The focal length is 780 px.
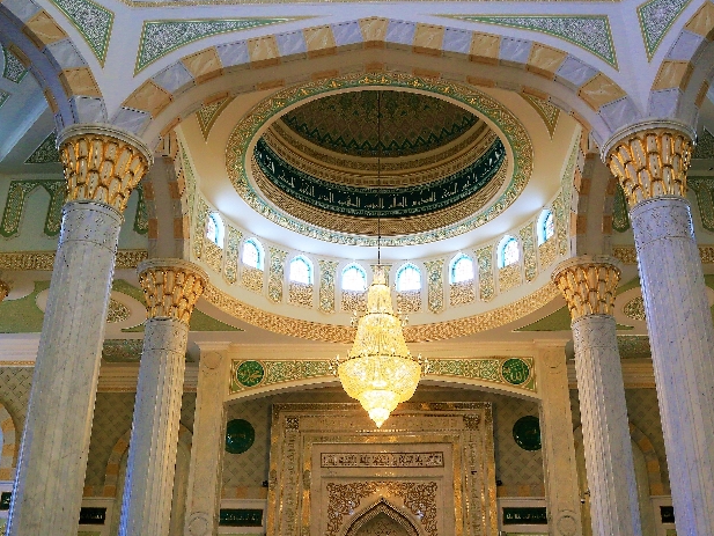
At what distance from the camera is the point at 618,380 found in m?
8.00

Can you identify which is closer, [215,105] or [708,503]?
[708,503]

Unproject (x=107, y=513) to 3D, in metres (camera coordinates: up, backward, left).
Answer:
(-3.86, -12.18, 3.93)

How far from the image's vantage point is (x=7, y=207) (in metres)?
9.41

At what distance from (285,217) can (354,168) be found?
181 centimetres

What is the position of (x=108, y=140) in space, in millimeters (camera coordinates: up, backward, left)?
(999, -6267, 1960)

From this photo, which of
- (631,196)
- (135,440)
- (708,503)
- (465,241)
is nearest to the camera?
(708,503)

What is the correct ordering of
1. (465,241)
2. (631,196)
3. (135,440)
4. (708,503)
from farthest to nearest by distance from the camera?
(465,241)
(135,440)
(631,196)
(708,503)

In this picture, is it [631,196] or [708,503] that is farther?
[631,196]

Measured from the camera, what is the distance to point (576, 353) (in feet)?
27.9

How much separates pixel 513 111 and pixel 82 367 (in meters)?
5.94

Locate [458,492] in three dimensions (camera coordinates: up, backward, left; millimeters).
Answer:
(-3522, -12000, -1598)

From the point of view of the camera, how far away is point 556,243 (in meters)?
9.66

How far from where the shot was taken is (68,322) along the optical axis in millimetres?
5627

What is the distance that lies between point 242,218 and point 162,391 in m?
3.29

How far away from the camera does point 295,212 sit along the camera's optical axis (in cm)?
1159

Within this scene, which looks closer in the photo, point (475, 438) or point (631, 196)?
point (631, 196)

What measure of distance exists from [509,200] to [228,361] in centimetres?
474

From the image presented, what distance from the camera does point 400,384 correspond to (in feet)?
28.8

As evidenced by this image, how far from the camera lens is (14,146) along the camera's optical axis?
892 centimetres

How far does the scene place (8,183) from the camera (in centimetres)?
954

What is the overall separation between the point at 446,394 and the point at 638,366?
316 cm

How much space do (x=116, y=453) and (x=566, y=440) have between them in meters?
7.07
